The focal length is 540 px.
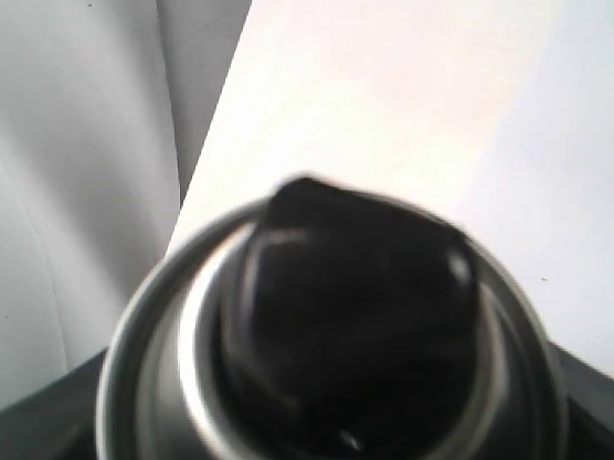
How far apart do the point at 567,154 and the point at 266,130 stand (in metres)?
0.240

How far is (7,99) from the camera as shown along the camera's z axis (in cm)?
62.7

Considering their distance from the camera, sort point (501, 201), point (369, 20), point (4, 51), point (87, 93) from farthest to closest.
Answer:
point (87, 93), point (4, 51), point (369, 20), point (501, 201)

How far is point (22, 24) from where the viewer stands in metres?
0.602

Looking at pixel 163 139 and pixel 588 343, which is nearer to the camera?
pixel 588 343

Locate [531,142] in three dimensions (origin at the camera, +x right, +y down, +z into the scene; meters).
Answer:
(0.086, -0.034, 0.207)

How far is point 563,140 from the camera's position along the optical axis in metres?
0.196

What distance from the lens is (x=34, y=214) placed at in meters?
0.703

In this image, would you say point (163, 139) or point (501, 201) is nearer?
point (501, 201)

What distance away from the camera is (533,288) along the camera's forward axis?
200mm

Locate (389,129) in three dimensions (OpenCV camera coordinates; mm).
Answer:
(43, -53, 282)

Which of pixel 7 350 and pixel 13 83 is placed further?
pixel 7 350

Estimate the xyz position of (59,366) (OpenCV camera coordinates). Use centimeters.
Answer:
(-37.0, 20.4, 83.6)

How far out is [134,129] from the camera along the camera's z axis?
72.0 cm

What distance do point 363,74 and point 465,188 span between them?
107 millimetres

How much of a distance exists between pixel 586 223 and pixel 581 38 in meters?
0.067

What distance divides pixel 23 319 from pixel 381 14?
2.241 ft

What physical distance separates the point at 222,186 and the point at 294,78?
120 mm

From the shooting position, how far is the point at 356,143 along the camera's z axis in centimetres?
30.5

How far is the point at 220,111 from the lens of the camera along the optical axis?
469 mm

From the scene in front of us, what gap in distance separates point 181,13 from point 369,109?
0.472 metres

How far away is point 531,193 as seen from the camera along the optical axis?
0.205 metres

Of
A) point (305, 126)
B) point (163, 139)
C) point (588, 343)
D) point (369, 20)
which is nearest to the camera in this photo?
point (588, 343)
